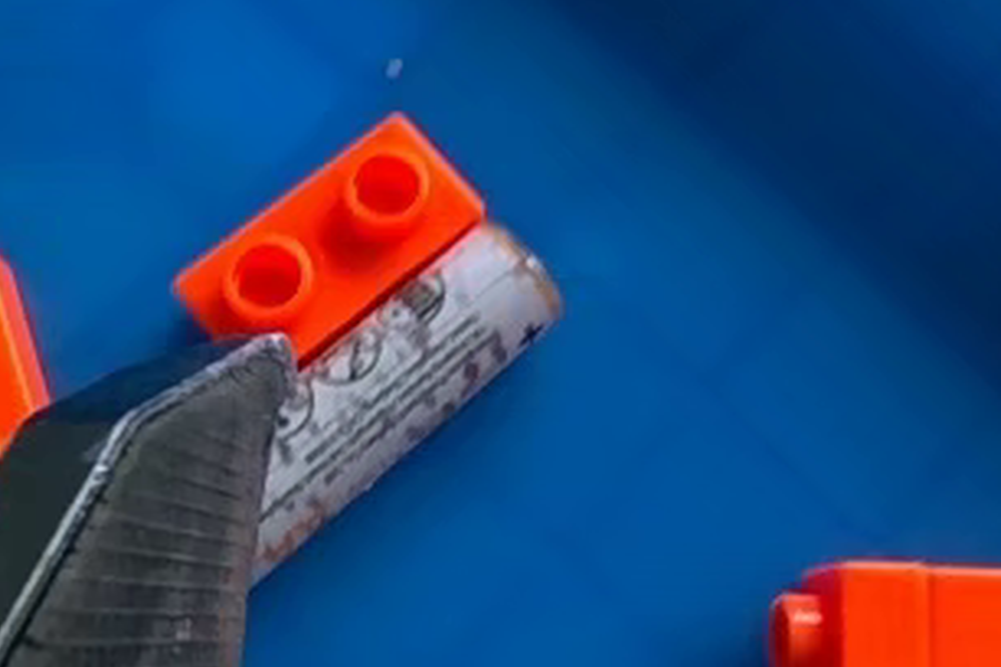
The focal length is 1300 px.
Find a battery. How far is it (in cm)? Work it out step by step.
Location: (453, 331)
Edges: (334, 347), (418, 443)
Size in the image = sqrt((418 - 334)**2 + (443 - 347)**2) = 128 px
Actual size ~ 1.4 cm
Distance = focal length * actual size / size in the image = 1300 * 1.4 / 128 = 14.2 cm
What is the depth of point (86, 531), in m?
0.068
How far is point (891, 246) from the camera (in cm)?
17.0
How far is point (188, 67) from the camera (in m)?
0.163
